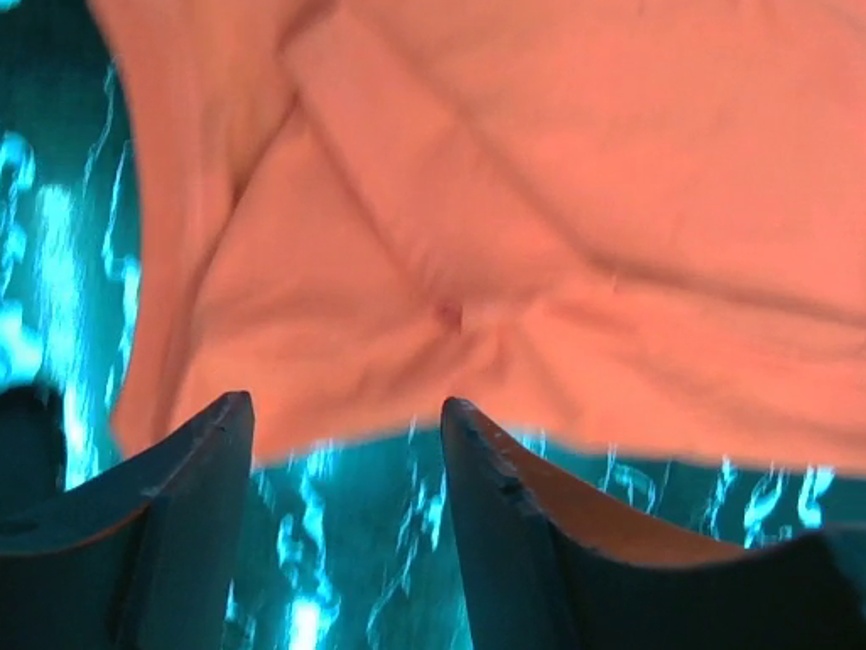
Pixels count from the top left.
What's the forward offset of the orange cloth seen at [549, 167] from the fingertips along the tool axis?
Looks like 17.3 cm.
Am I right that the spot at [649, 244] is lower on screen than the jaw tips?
Nope.
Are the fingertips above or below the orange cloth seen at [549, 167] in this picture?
In the picture, the fingertips are below the orange cloth seen at [549, 167].
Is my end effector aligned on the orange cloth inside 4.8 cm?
Nope.
